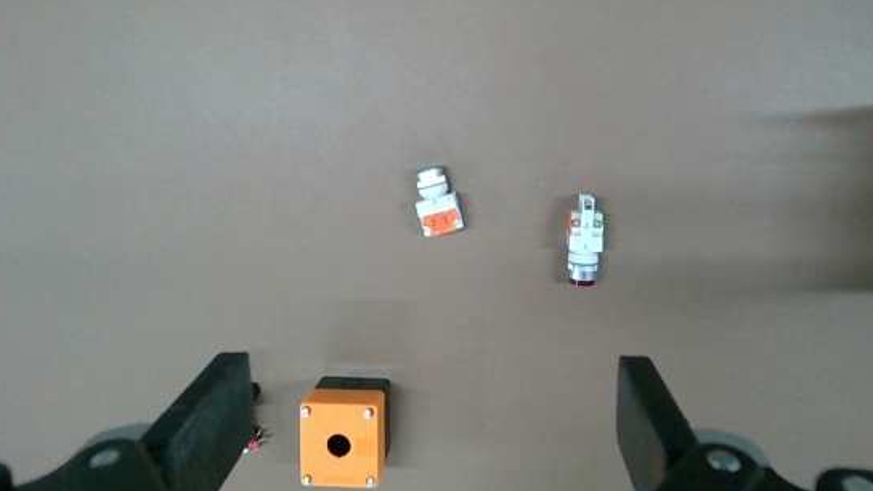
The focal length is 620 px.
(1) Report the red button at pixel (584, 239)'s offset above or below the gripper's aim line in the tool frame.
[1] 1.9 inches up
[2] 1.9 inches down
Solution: [2]
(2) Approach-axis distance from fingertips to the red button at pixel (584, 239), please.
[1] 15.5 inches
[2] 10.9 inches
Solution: [1]
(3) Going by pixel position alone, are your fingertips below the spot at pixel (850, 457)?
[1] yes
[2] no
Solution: [2]
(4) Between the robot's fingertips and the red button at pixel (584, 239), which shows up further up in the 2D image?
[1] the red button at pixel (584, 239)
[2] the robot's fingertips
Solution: [1]
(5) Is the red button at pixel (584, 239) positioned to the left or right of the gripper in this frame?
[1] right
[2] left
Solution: [1]
